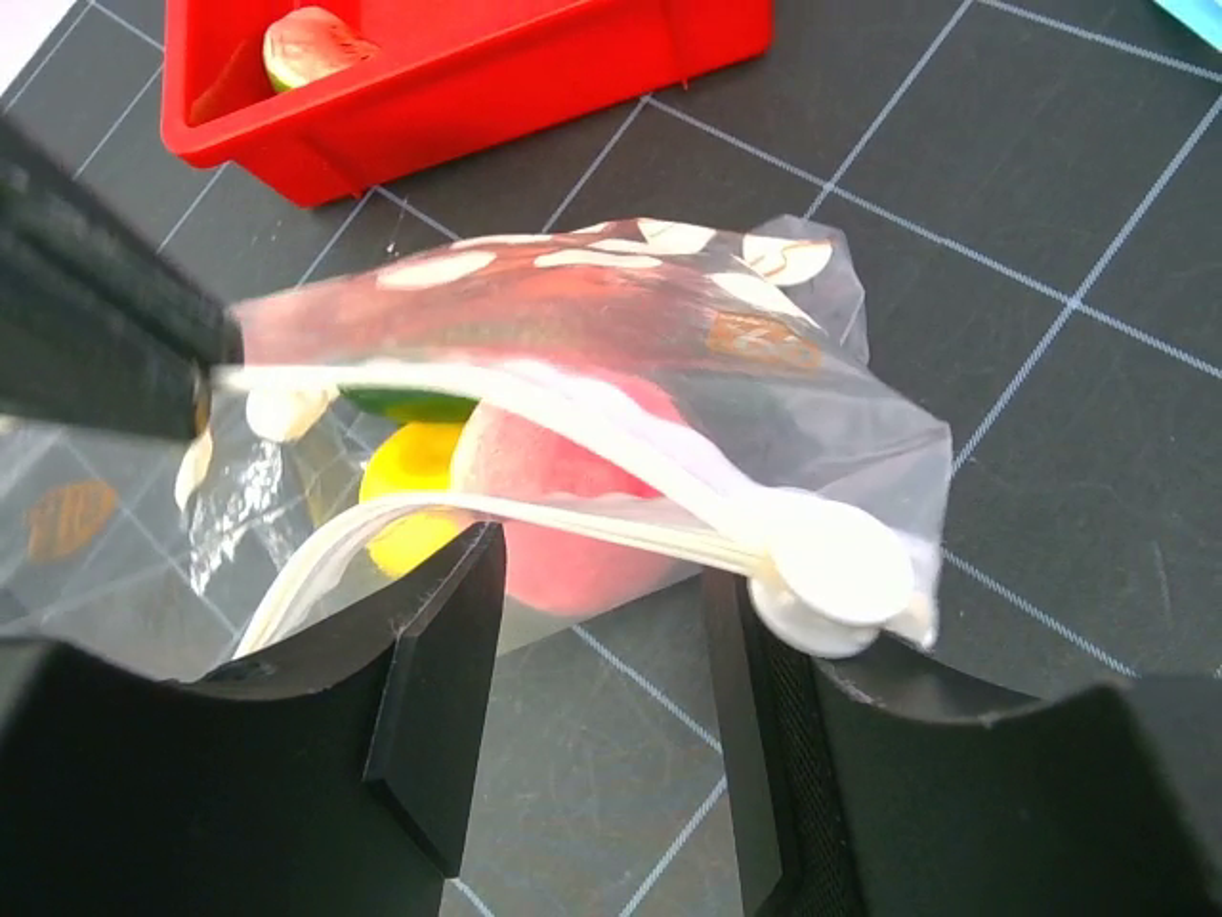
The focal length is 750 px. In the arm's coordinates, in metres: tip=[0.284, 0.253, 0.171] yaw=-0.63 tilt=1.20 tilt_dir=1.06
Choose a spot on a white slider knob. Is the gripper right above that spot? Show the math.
White slider knob: pixel (835, 570)
Going straight down, the gripper lands at: (719, 621)
Gap right in the image ≈ 0.044 m
Gap up in the image ≈ -0.015 m (as if seen from straight overhead; perspective puts the point's pixel above the landing spot)
Image right, in the arm's axes = (cos(yaw), sin(yaw)) = (cos(-0.63), sin(-0.63)) = (0.808, -0.589)
Image up, in the arm's axes = (-sin(yaw), cos(yaw)) = (0.589, 0.808)
Move = gap right · image right + gap up · image up = 0.044 · (0.808, -0.589) + (-0.015) · (0.589, 0.808) = (0.027, -0.038) m
Target = tip + move = (0.284, 0.253) + (0.027, -0.038) = (0.311, 0.215) m
Distance to move = √(0.027² + (-0.038)²) = 0.047 m
Lined up (within 0.02 m)? 0.047 ≥ 0.02, so no
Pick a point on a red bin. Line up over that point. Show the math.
Red bin: pixel (478, 77)
Going straight down, the gripper lands at: (719, 621)
Gap right in the image ≈ -0.086 m
Gap up in the image ≈ 0.225 m
Image right, in the arm's axes = (cos(yaw), sin(yaw)) = (cos(-0.63), sin(-0.63)) = (0.808, -0.589)
Image up, in the arm's axes = (-sin(yaw), cos(yaw)) = (0.589, 0.808)
Move = gap right · image right + gap up · image up = -0.086 · (0.808, -0.589) + 0.225 · (0.589, 0.808) = (0.063, 0.232) m
Target = tip + move = (0.284, 0.253) + (0.063, 0.232) = (0.347, 0.485) m
Distance to move = √(0.063² + 0.232²) = 0.240 m
Lined up before the move (within 0.02 m)? 0.240 ≥ 0.02, so no
